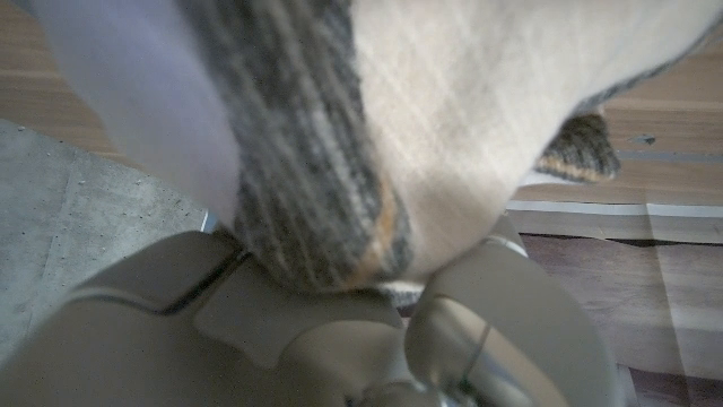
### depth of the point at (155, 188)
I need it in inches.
That's 19.1 inches.

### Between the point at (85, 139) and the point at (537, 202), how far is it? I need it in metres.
Looks like 0.664 metres.

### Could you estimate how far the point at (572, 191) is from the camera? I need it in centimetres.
The point at (572, 191) sits about 37.0 centimetres away.

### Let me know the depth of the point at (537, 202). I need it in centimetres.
It's 42.6 centimetres away.

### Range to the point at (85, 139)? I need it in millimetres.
Somewhere near 318 millimetres.

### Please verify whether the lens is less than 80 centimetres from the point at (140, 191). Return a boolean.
true

